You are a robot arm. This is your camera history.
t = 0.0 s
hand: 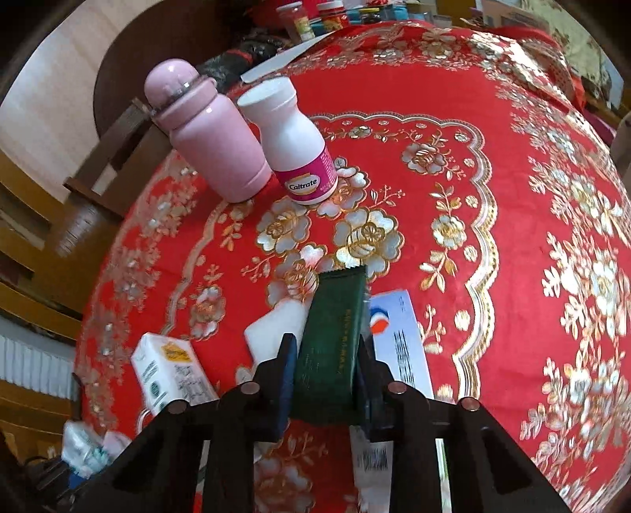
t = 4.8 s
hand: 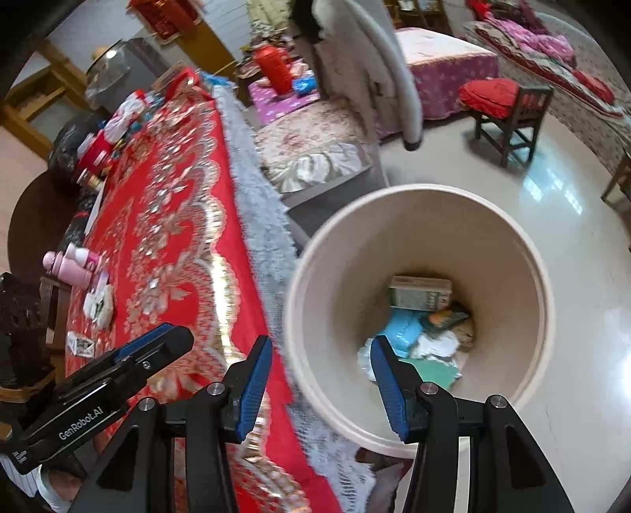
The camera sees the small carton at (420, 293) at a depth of 14.8 in.
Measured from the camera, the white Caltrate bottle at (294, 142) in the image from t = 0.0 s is 6.0 in away.
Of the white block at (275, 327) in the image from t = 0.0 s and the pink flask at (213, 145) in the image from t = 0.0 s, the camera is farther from the pink flask.
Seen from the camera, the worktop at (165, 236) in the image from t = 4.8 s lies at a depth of 12.0 in.
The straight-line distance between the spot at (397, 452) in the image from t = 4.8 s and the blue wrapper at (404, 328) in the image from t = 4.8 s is 9.8 in.
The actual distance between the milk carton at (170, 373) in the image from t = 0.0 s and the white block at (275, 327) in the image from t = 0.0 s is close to 3.4 in.
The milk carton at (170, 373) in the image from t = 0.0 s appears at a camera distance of 5.5 in.
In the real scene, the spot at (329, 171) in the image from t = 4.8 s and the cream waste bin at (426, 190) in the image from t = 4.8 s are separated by 20.2 in, point to point.
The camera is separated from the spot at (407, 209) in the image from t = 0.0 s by 7.1 in.
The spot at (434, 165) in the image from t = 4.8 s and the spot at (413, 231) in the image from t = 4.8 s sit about 39.9 in from each other.
